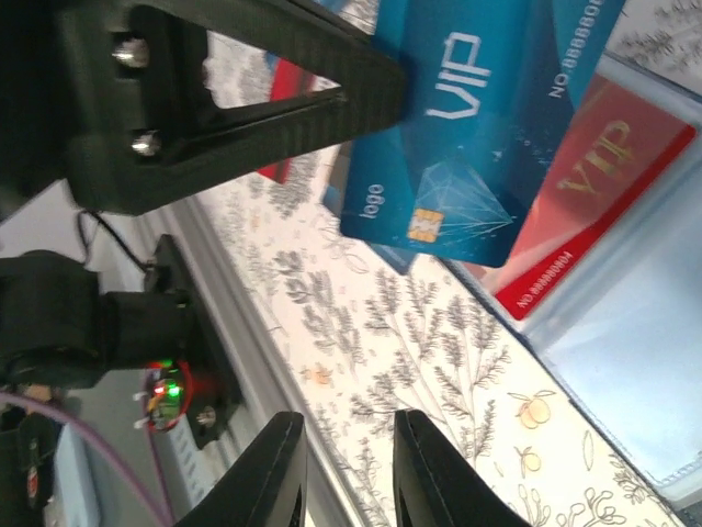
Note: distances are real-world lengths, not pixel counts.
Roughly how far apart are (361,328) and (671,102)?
6.69 inches

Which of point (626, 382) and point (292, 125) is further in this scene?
point (626, 382)

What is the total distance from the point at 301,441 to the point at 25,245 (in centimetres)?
65.9

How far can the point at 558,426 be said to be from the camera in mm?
178

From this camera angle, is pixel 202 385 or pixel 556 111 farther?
pixel 202 385

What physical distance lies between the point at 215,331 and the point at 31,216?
1.233ft

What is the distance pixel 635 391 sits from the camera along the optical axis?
152 millimetres

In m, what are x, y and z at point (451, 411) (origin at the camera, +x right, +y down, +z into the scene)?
(0.045, 0.067, 0.213)

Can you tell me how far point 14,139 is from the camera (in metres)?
0.10

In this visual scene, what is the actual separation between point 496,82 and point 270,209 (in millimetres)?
242

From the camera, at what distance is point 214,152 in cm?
11.8

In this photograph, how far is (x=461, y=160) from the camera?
0.12m

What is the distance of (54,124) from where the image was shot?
11.1cm

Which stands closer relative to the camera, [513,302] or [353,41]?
[353,41]

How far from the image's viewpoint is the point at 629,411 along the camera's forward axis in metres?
0.15

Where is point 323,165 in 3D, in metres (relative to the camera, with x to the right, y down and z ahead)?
(-0.018, -0.061, 0.296)

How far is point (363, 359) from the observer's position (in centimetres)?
25.6

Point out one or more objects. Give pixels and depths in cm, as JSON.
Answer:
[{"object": "holder", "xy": [691, 329], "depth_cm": 14.2}, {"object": "blue VIP card", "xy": [461, 132], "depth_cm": 12.1}]
